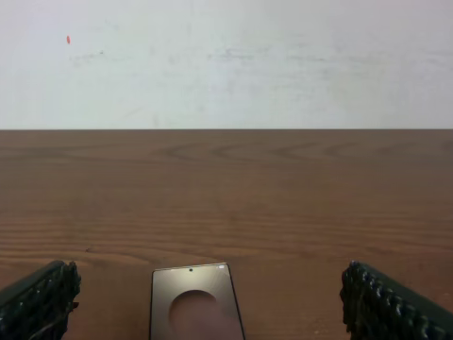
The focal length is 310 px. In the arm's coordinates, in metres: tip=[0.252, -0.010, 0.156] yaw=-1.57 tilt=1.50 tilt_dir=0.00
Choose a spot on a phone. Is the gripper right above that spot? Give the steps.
Phone: at (194, 312)
Going straight down, the gripper lands: below the picture
Error right in the picture ≈ -0.009 m
Error up in the picture ≈ 0.102 m
Picture right, in the arm's axes = (cos(yaw), sin(yaw)) = (cos(-1.57), sin(-1.57)) = (0.001, -1.000)
Picture up, in the arm's axes = (-sin(yaw), cos(yaw)) = (1.000, 0.001)
Move = error right * picture right + error up * picture up = -0.009 * (0.001, -1.000) + 0.102 * (1.000, 0.001) = (0.102, 0.009) m
Goal = tip + move = (0.252, -0.010) + (0.102, 0.009) = (0.354, -0.001) m
Distance to move = sqrt(0.102^2 + 0.009^2) = 0.102 m
Lined up (within 0.02 m)? 0.102 >= 0.02, so no
